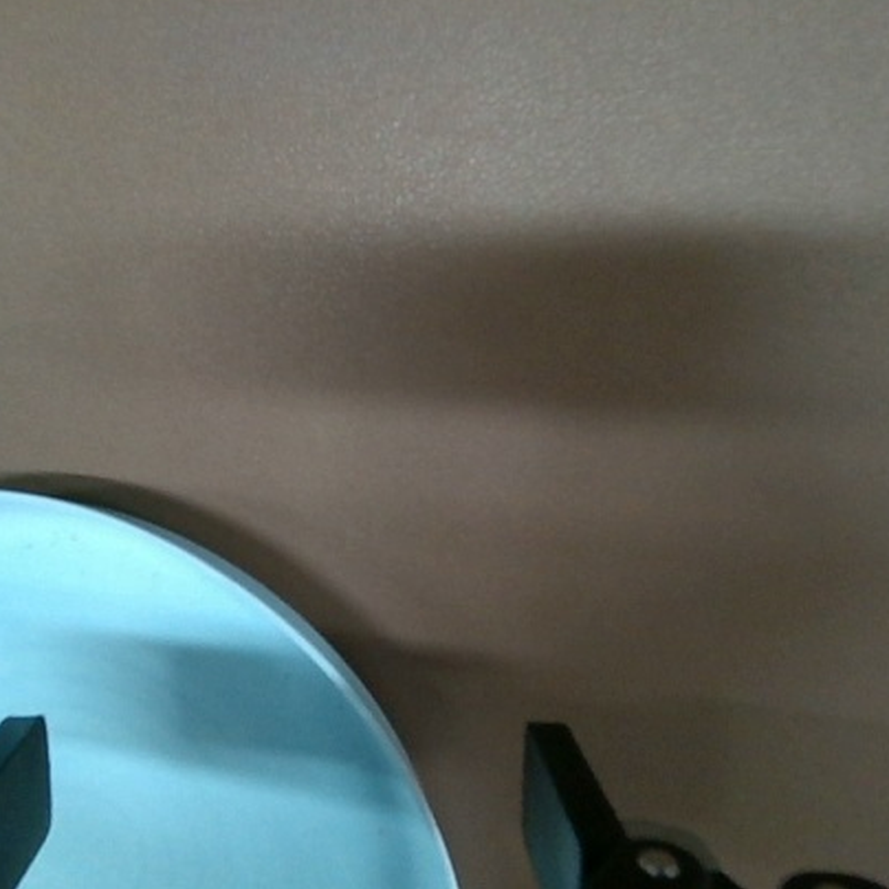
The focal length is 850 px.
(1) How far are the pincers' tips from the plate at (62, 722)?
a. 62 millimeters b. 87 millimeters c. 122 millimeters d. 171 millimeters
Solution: a.
